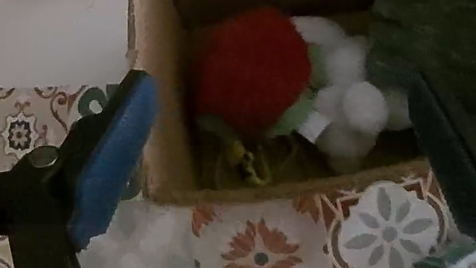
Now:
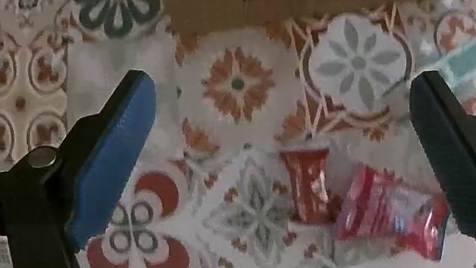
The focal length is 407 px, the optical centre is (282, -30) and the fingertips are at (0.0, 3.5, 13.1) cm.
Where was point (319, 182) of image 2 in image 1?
out of view
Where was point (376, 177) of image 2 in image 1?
out of view
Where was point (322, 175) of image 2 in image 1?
out of view
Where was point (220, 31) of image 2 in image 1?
[241, 203]
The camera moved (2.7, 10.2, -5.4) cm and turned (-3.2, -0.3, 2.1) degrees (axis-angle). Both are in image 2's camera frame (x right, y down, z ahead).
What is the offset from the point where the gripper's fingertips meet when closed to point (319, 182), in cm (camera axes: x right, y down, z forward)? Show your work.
In image 1: out of view, so can't triangulate
Estimated depth: about 24.3 cm
Right of the camera: about 2.5 cm
Down from the camera: about 14.1 cm
Offset = (right, down, depth) - fingertips = (2.5, 14.1, 24.3) - (0.0, 3.5, 13.1) = (2.5, 10.6, 11.2) cm
If I closed now, would that point be between the fingertips? no
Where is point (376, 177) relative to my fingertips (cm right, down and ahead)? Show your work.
In image 1: out of view, so can't triangulate
Estimated depth: about 24.8 cm
Right of the camera: about 6.4 cm
Down from the camera: about 14.1 cm
Offset = (right, down, depth) - fingertips = (6.4, 14.1, 24.8) - (0.0, 3.5, 13.1) = (6.4, 10.6, 11.7) cm
If I closed now, would that point be between the fingertips? no
